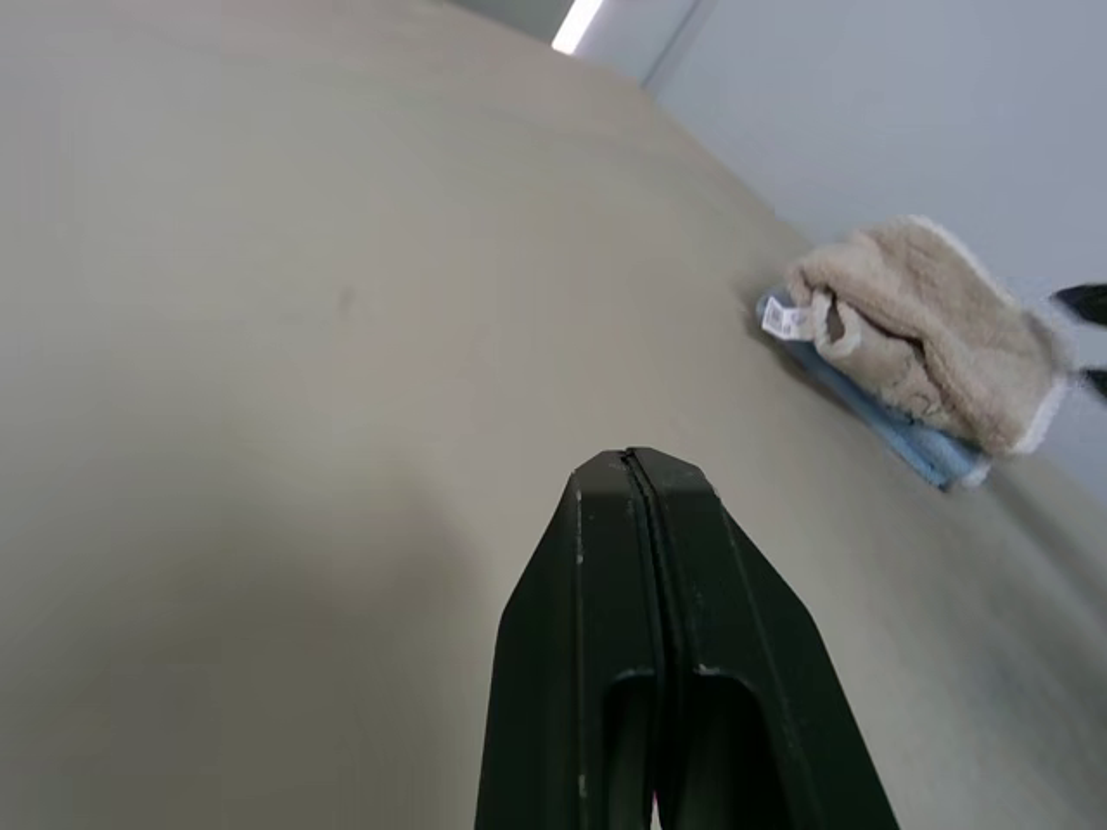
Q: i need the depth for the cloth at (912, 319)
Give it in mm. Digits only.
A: 351
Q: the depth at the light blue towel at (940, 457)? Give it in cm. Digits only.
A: 38
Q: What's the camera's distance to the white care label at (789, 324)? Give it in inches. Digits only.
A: 15
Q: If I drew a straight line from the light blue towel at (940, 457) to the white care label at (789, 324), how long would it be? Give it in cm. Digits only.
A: 12
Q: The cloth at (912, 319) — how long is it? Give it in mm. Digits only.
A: 149
